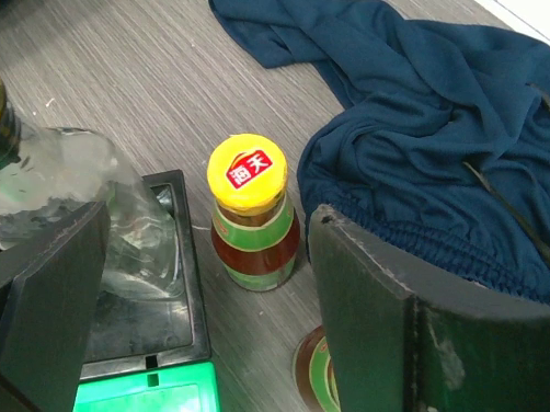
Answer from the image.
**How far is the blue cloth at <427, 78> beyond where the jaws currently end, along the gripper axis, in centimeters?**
around 19.3 cm

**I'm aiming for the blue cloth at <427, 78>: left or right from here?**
right

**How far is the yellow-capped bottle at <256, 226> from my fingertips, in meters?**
around 0.071 m

